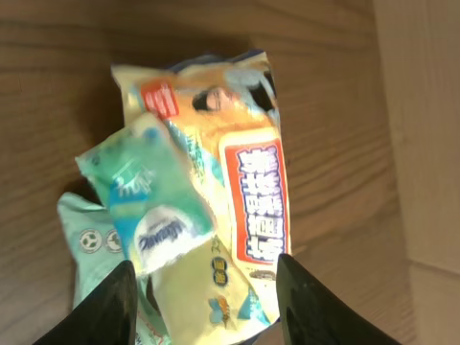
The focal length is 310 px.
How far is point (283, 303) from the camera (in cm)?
8.6
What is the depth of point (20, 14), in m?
0.191
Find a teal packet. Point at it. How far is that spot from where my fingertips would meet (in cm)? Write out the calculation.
Where the fingertips would meet: at (198, 285), depth ~ 9.5 cm
Teal packet: at (132, 167), depth ~ 15.5 cm
Forward = object depth - fingertip depth = 15.5 - 9.5 = 6.0 cm
Right of the fingertips ~ -3.3 cm
Down from the fingertips ~ -3.7 cm
Straight-line distance = sqrt(forward**2 + right**2 + down**2) = sqrt(6.0**2 + (-3.3)**2 + (-3.7)**2) = 7.8 cm
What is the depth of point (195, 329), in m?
0.196
